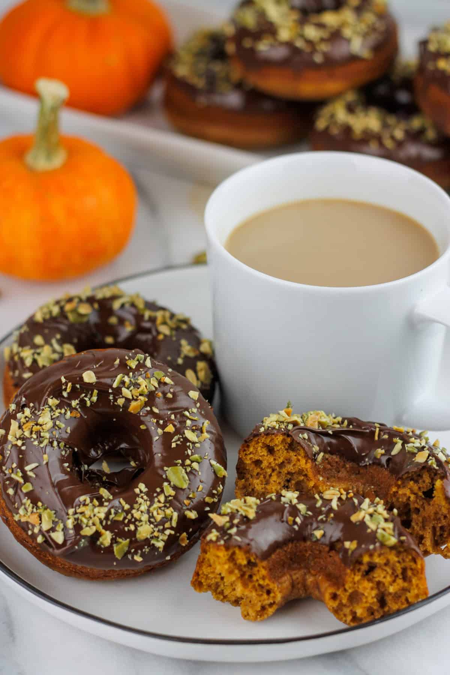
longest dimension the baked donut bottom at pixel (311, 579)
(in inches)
Around 2.9 in
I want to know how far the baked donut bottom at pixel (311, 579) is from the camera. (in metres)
Around 0.390 m
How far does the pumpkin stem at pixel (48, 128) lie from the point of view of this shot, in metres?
Around 0.548 m
